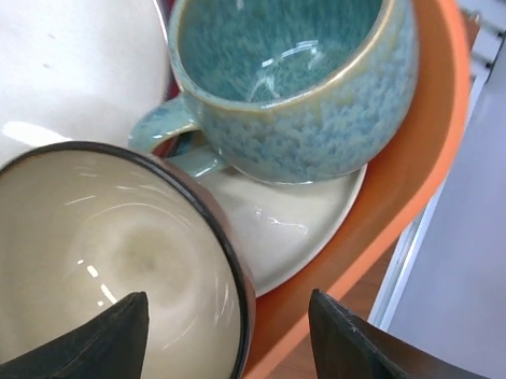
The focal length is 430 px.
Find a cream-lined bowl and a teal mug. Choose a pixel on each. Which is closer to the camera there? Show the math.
Cream-lined bowl: at (83, 225), depth: about 19.6 cm
Teal mug: at (295, 74), depth: about 23.5 cm
Depths: 19.6 < 23.5
Closer: cream-lined bowl
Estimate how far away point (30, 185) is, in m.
0.170
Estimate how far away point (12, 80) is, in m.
0.218
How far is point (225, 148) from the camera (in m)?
0.185
